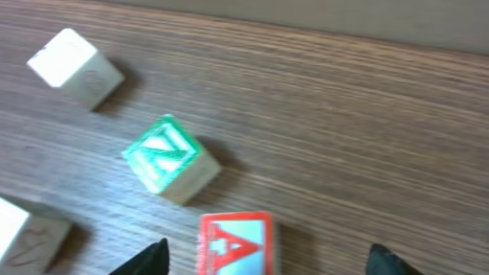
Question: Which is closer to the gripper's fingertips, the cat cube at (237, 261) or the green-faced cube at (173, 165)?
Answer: the cat cube

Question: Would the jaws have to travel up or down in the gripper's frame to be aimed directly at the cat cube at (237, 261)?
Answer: down

